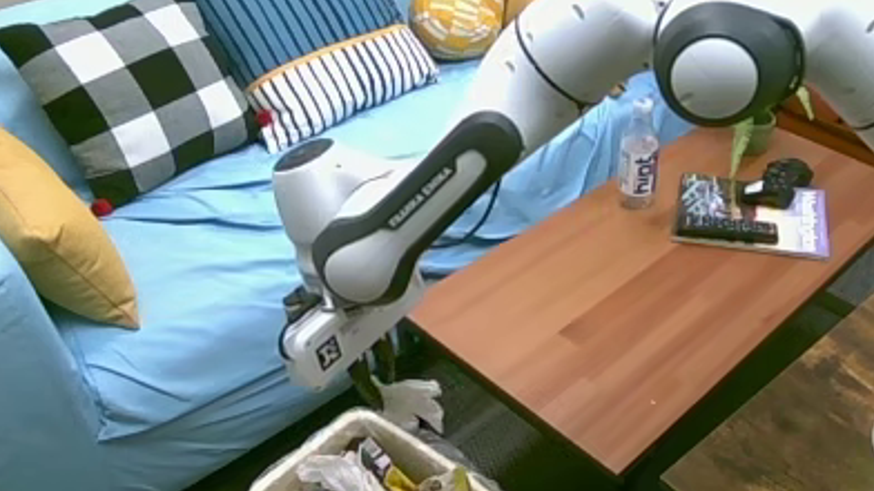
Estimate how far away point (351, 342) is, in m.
1.016
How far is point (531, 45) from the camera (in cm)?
80.0
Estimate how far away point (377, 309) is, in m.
1.046
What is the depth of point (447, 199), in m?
0.821
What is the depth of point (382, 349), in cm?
107.3
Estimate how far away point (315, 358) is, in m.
0.973
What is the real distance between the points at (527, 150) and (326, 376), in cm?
37.4
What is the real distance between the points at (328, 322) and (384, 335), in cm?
10.4
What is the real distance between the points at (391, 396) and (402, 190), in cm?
37.8
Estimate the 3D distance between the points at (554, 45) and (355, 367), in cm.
48.3
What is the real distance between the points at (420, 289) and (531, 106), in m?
0.386
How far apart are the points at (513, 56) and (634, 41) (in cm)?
11.0
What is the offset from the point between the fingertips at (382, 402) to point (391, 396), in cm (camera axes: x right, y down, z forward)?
1.2, -1.0, -0.6
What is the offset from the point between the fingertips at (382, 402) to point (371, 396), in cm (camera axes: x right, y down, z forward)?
-0.8, -1.4, -2.6
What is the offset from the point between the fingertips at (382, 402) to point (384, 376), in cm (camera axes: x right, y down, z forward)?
0.7, -3.7, -2.1
